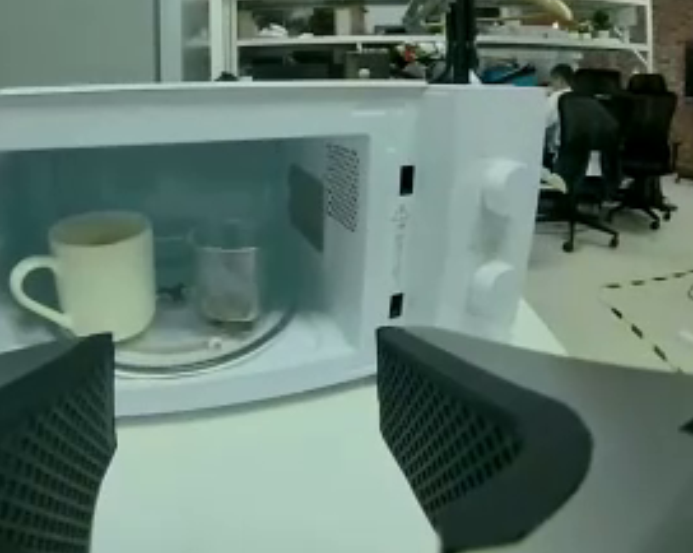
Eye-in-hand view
| far object pixel <365, 271> vs pixel <220, 128> | Pixel <365, 271> |
| which nearer pixel <462, 240> or pixel <159, 284> | Pixel <462, 240> |
| pixel <44, 192> camera distance | 340 mm |
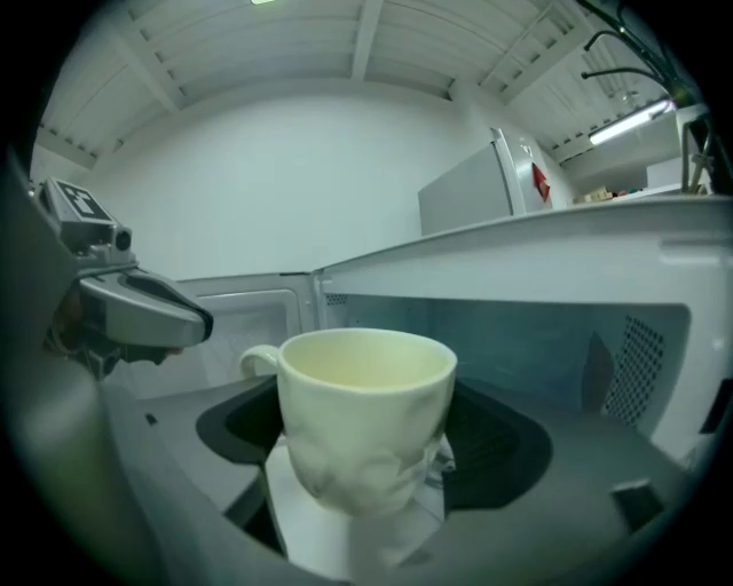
| far object pixel <335, 133> vs pixel <491, 261> | Pixel <335, 133> |
| which nearer pixel <490, 232> or pixel <451, 192> | Pixel <490, 232> |
| pixel <314, 168> camera distance | 858 mm |
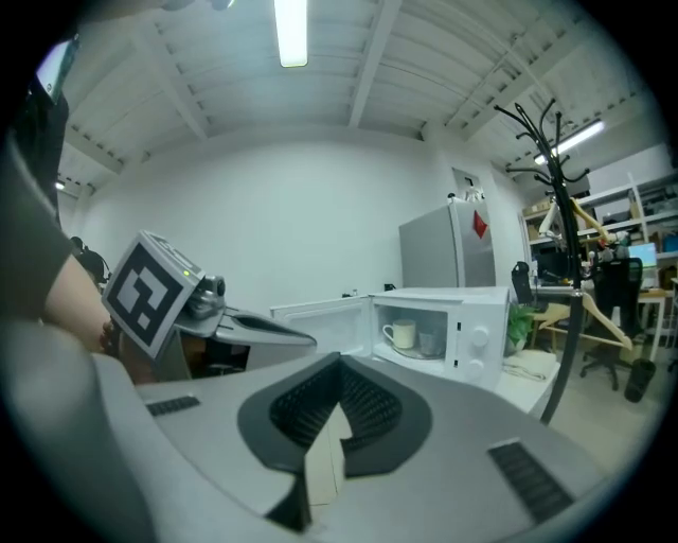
| far object pixel <475, 350> vs pixel <261, 308> | Pixel <261, 308> |
| pixel <259, 206> camera distance | 1211 mm |
